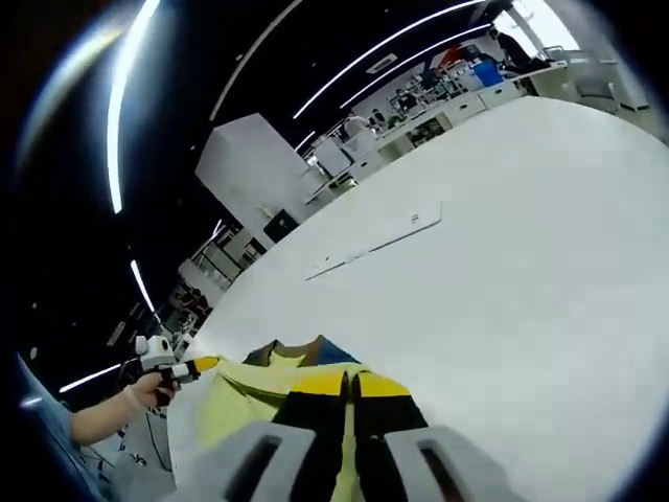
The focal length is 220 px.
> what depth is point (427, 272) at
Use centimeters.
roughly 21 cm
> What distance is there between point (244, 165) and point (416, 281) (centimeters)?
roughly 298 cm
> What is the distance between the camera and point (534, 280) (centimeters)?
roughly 11 cm
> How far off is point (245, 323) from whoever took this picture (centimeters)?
roughly 54 cm
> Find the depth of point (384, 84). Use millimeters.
roughly 4252 mm
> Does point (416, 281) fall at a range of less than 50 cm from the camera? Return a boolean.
true
